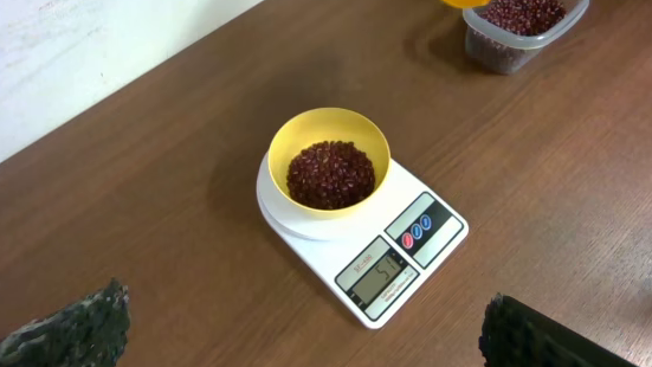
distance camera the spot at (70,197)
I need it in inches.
18.2 in
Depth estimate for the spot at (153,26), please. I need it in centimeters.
52.8 cm
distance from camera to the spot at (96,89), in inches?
20.7 in
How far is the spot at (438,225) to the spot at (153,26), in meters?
0.464 m
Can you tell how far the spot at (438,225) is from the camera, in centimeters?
40.9 cm
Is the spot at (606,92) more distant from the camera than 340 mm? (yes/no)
Yes
